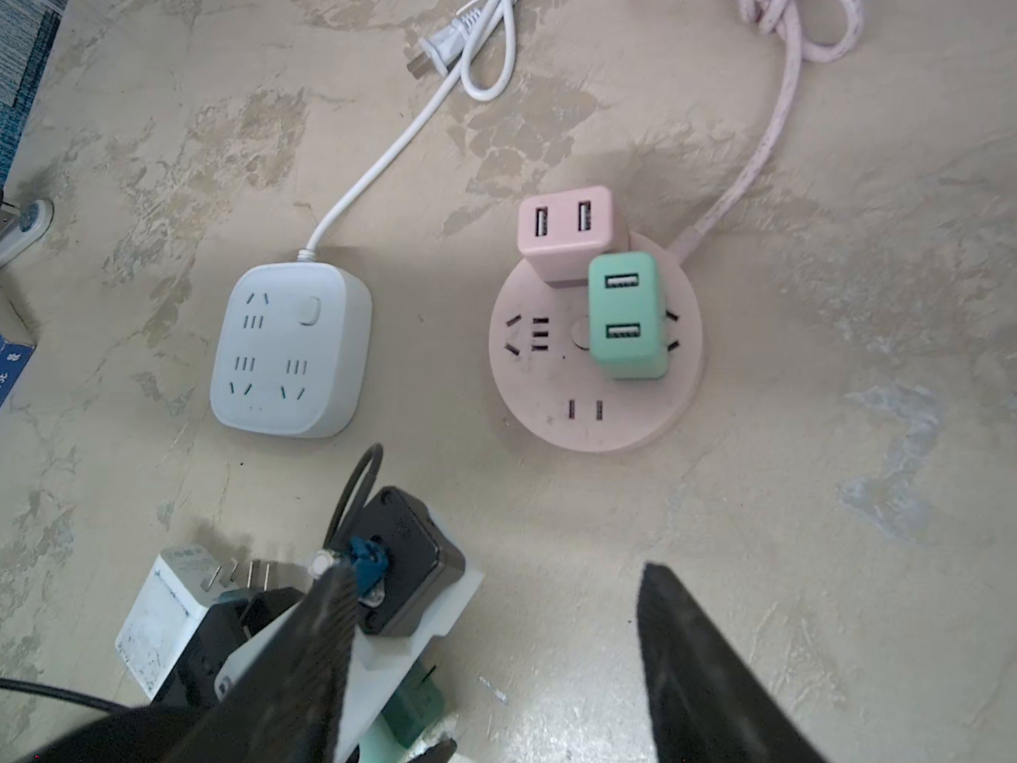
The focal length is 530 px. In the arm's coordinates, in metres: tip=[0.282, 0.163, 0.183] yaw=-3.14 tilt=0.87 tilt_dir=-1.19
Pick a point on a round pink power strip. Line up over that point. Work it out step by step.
Round pink power strip: at (554, 426)
Going straight down, the gripper lands at: (639, 534)
Offset right in the image ≈ -0.029 m
Offset up in the image ≈ 0.044 m
Image right, in the arm's axes = (cos(yaw), sin(yaw)) = (cos(-3.14), sin(-3.14)) = (-1.000, -0.002)
Image up, in the arm's axes = (-sin(yaw), cos(yaw)) = (0.002, -1.000)
Move = offset right × image right + offset up × image up = -0.029 × (-1.000, -0.002) + 0.044 × (0.002, -1.000) = (0.029, -0.044) m
New position = tip + move = (0.282, 0.163) + (0.029, -0.044) = (0.311, 0.119) m
Distance to move = √(0.029² + (-0.044)²) = 0.053 m
Lined up to begin with (within 0.02 m)? 0.053 ≥ 0.02, so no
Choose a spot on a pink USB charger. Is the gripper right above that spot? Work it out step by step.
Pink USB charger: at (566, 232)
Going straight down, the gripper lands at: (639, 534)
Offset right in the image ≈ -0.007 m
Offset up in the image ≈ 0.110 m
Image right, in the arm's axes = (cos(yaw), sin(yaw)) = (cos(-3.14), sin(-3.14)) = (-1.000, -0.002)
Image up, in the arm's axes = (-sin(yaw), cos(yaw)) = (0.002, -1.000)
Move = offset right × image right + offset up × image up = -0.007 × (-1.000, -0.002) + 0.110 × (0.002, -1.000) = (0.007, -0.110) m
New position = tip + move = (0.282, 0.163) + (0.007, -0.110) = (0.289, 0.053) m
Distance to move = √(0.007² + (-0.110)²) = 0.110 m
Lined up (within 0.02 m)? 0.110 ≥ 0.02, so no
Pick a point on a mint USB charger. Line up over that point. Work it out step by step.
Mint USB charger: at (626, 317)
Going straight down, the gripper lands at: (639, 534)
Offset right in the image ≈ 0.014 m (measured in the arm's xy plane; from this camera angle, the point appears left of the landing spot)
Offset up in the image ≈ 0.074 m
Image right, in the arm's axes = (cos(yaw), sin(yaw)) = (cos(-3.14), sin(-3.14)) = (-1.000, -0.002)
Image up, in the arm's axes = (-sin(yaw), cos(yaw)) = (0.002, -1.000)
Move = offset right × image right + offset up × image up = 0.014 × (-1.000, -0.002) + 0.074 × (0.002, -1.000) = (-0.014, -0.074) m
New position = tip + move = (0.282, 0.163) + (-0.014, -0.074) = (0.268, 0.089) m
Distance to move = √((-0.014)² + (-0.074)²) = 0.075 m
Lined up to begin with (within 0.02 m)? 0.075 ≥ 0.02, so no
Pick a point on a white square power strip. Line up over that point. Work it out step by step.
White square power strip: at (289, 348)
Going straight down, the gripper lands at: (639, 534)
Offset right in the image ≈ -0.190 m
Offset up in the image ≈ 0.093 m
Image right, in the arm's axes = (cos(yaw), sin(yaw)) = (cos(-3.14), sin(-3.14)) = (-1.000, -0.002)
Image up, in the arm's axes = (-sin(yaw), cos(yaw)) = (0.002, -1.000)
Move = offset right × image right + offset up × image up = -0.190 × (-1.000, -0.002) + 0.093 × (0.002, -1.000) = (0.190, -0.093) m
New position = tip + move = (0.282, 0.163) + (0.190, -0.093) = (0.472, 0.070) m
Distance to move = √(0.190² + (-0.093)²) = 0.212 m
Lined up to begin with (within 0.02 m)? 0.212 ≥ 0.02, so no
